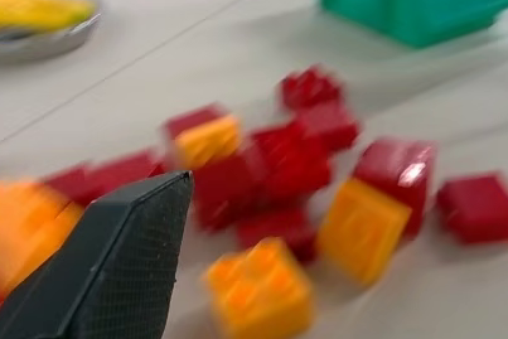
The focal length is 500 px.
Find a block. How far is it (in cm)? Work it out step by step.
Location: (364, 223)
Opposite edges: (341, 270), (380, 193)
Apparent size = √((380 − 341)² + (270 − 193)²) = 86 px
Real size ≈ 3.6 cm
Distance from the camera = focal length × real size / apparent size = 500 × 3.6 / 86 = 20.9 cm
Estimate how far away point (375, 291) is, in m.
0.20
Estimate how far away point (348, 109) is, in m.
0.34
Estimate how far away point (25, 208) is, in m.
0.20
